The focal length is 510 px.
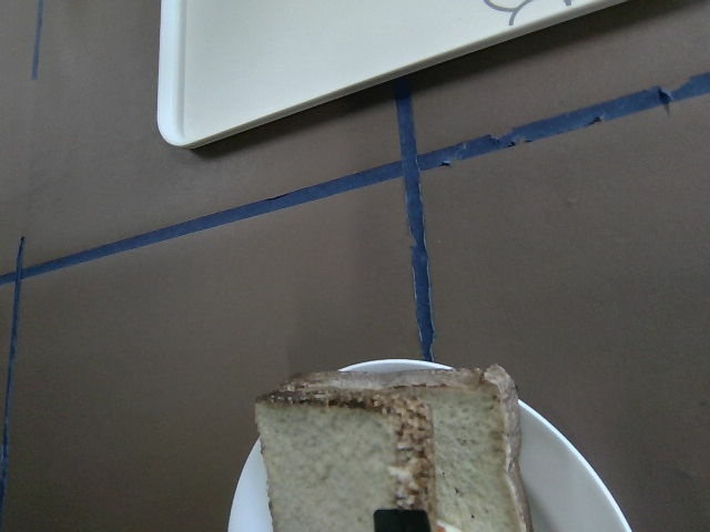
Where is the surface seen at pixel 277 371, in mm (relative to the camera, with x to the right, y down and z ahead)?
(-50, 69, 328)

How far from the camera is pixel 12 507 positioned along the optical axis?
0.435 metres

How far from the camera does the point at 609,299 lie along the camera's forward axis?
0.242 meters

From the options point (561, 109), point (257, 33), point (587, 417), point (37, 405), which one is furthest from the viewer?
point (37, 405)

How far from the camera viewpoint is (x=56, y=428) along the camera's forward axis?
0.429m

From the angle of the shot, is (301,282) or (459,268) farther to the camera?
(301,282)

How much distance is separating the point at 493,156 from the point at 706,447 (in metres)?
0.168

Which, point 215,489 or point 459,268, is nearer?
point 459,268

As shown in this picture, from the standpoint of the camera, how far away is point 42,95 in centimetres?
52.3

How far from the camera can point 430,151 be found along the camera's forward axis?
300 mm

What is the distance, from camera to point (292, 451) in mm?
186

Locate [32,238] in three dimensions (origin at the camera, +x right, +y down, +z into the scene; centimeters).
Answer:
(-30.9, -2.4, 49.0)

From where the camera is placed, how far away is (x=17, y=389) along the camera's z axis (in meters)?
0.461

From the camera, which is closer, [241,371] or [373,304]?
[373,304]

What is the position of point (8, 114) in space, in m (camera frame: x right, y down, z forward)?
(-0.375, -0.162, 0.550)

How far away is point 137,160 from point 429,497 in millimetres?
373

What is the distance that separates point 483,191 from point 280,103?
162 millimetres

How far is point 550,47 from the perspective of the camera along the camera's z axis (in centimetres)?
27.4

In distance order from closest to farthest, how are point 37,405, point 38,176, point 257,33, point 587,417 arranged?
point 587,417 → point 257,33 → point 37,405 → point 38,176

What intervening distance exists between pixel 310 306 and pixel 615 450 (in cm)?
18.3

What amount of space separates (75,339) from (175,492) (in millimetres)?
167

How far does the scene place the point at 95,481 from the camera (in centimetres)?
39.4

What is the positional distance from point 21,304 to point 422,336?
1.308 ft
